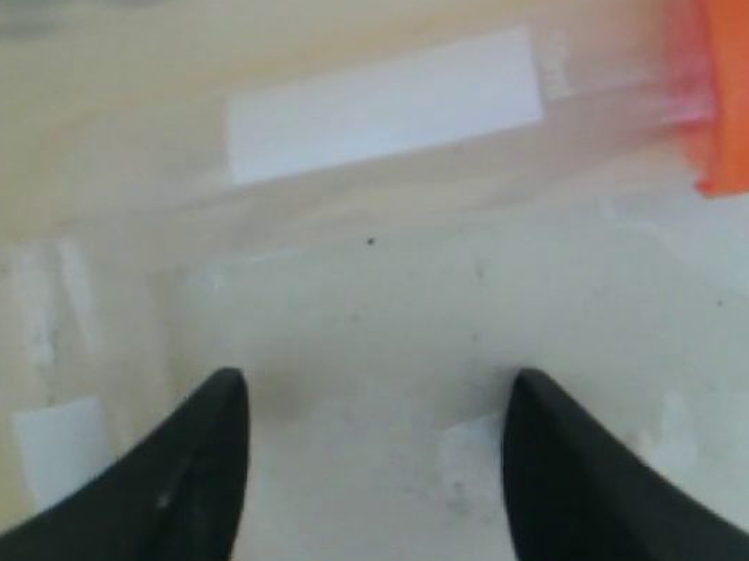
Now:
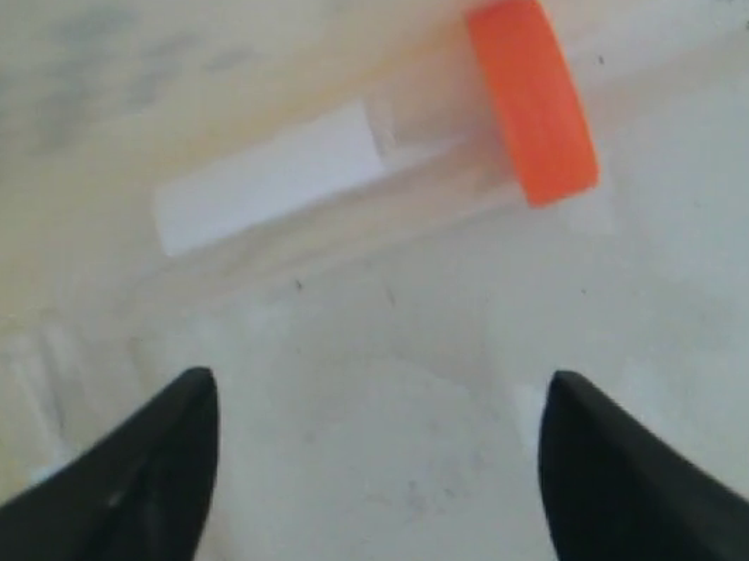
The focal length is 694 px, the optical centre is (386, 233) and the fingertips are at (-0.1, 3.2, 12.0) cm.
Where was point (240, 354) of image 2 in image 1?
[284, 313]
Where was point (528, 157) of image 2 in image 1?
[745, 128]
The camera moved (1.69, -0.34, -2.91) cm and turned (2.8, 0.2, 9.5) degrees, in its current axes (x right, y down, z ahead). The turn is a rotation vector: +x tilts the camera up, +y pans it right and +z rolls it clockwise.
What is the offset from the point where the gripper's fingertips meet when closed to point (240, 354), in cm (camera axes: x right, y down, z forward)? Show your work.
In image 1: (284, 313)
Lens distortion: small
With the camera's turn undone = (284, 313) rotated by (-2.8, -0.2, -9.5) degrees = (298, 364)
Disparity in x = 298 - 240 = 58 px
Pixels from centre = 298 - 386 = -88 px
Depth = (focal length × move right - pixels from centre × move ahead) / disparity = (694 × 1.69 - (-88) × (-2.91)) / 58 = (1172.86 - 256.08) / 58 = 916.78 / 58 = 15.8 cm
Right of the camera = (x - centre x) × depth / focal length = (240 - 386) × 15.8 / 694 = -3.3 cm
Down from the camera = (y - centre y) × depth / focal length = (354 - 233) × 15.8 / 694 = 2.8 cm
From the fingertips = (right, down, depth) - fingertips = (-3.3, 2.8, 15.8) - (-0.1, 3.2, 12.0) = (-3.2, -0.4, 3.8) cm
Between the fingers? no
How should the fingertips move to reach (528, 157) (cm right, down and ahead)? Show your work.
In image 1: (745, 128)
Lens distortion: small
With the camera's turn undone = (745, 128) rotated by (-2.8, -0.2, -9.5) degrees = (720, 106)
Disparity in x = 720 - 528 = 192 px
Pixels from centre = 720 - 386 = 334 px
Depth = (focal length × move right - pixels from centre × move ahead) / disparity = (694 × 1.69 - 334 × (-2.91)) / 192 = (1172.86 - (-971.94)) / 192 = 2144.8 / 192 = 11.2 cm
Right of the camera = (x - centre x) × depth / focal length = (528 - 386) × 11.2 / 694 = 2.3 cm
Down from the camera = (y - centre y) × depth / focal length = (157 - 233) × 11.2 / 694 = -1.2 cm
From the fingertips = (right, down, depth) - fingertips = (2.3, -1.2, 11.2) - (-0.1, 3.2, 12.0) = (2.4, -4.4, -0.8) cm
Between the fingers? no
